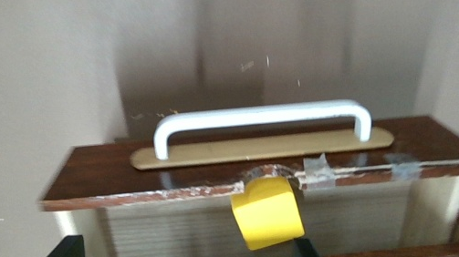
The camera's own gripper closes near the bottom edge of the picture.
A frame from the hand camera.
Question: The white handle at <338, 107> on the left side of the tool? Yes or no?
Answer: No

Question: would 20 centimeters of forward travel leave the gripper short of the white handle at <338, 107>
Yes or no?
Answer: No

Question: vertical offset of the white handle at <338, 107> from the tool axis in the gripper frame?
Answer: Up 5.5 centimeters

